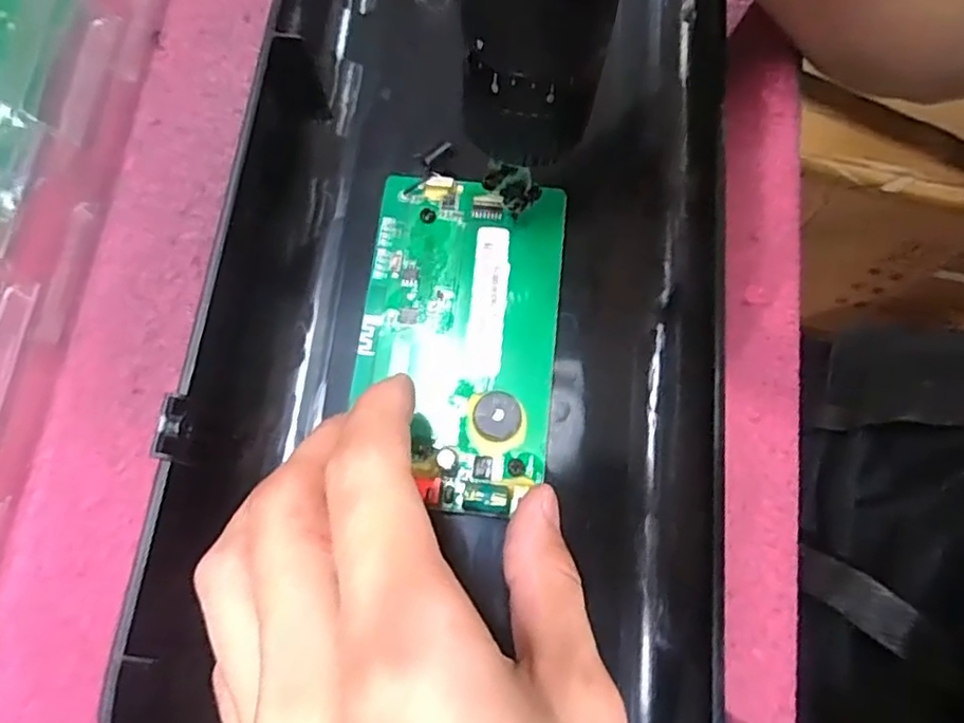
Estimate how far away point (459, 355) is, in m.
0.20
